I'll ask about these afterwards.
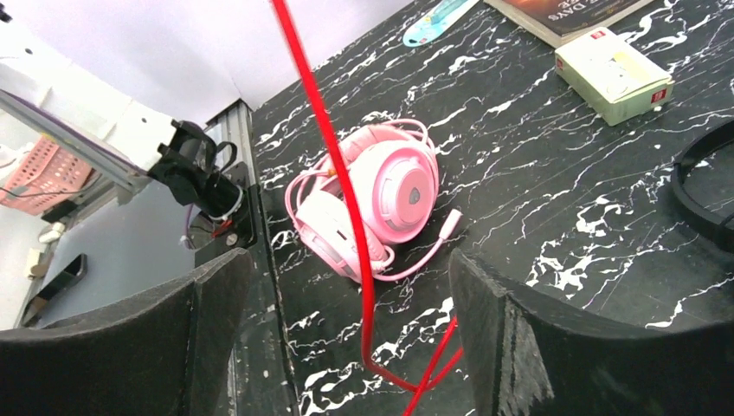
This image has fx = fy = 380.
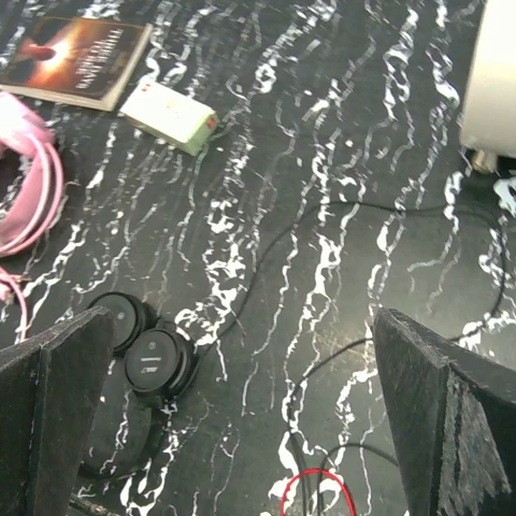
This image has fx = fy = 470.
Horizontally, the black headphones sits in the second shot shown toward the left.
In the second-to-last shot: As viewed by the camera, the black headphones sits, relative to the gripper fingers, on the right.
